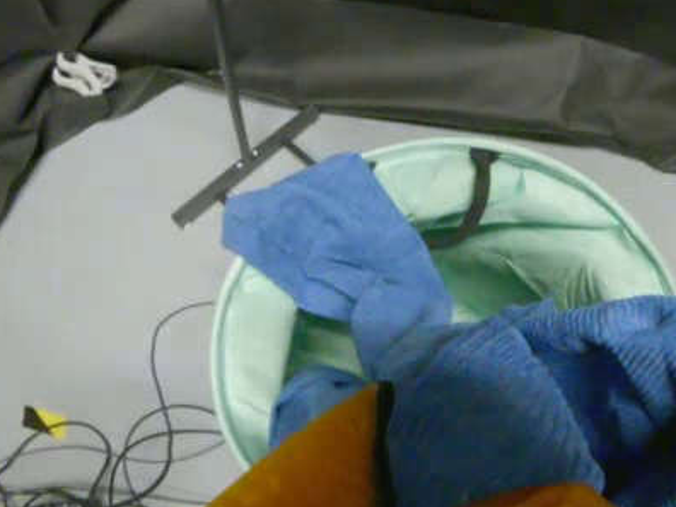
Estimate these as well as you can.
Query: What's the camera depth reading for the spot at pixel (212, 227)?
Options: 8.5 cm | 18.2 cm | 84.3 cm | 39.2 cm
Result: 84.3 cm
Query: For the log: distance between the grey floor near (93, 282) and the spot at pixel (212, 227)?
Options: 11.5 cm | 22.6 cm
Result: 22.6 cm
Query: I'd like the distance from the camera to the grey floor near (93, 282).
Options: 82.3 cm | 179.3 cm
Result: 82.3 cm
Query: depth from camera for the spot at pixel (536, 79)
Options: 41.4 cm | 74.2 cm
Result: 74.2 cm
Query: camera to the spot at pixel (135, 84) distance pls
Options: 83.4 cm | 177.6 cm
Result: 83.4 cm
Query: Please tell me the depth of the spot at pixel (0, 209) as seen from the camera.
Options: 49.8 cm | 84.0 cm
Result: 84.0 cm
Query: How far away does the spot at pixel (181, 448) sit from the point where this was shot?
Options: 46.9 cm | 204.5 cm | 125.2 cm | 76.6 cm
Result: 76.6 cm
